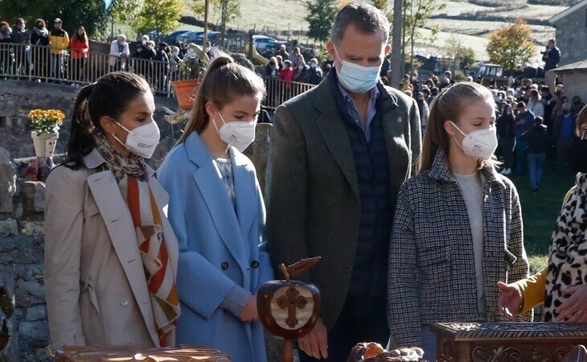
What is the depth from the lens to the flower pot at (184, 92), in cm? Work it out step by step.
Edges: (187, 79), (187, 110)
Actual span parallel to the image plane ≈ 25.1 cm
Span in pixels = 110 − 79 = 31 px
Focal length ≈ 1100 px
Distance = focal length × actual span ÷ span in pixels = 1100 × 25.1 ÷ 31 = 890.6 cm
